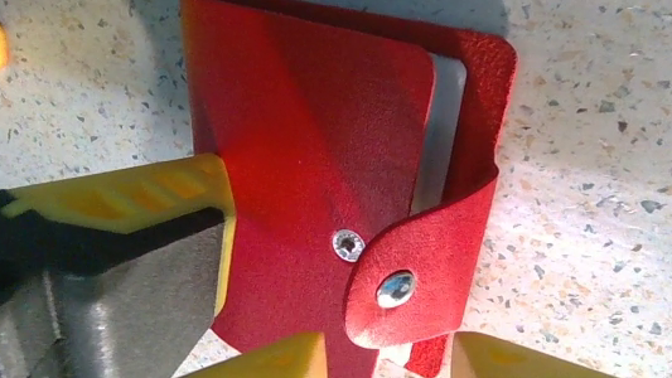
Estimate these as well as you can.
[request] How far in front of the tool tip does the red cover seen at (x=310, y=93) sit along the approach axis, ignoring sideways offset? Answer in centimeters.
[reply] 4.3
[request] Say whether the arm needs to shift left or right to align with the red cover.
[reply] left
[request] How far up or down in the gripper frame must the TCP shift to be aligned with the red cover? Answer in centimeters.
[reply] up by 3.8
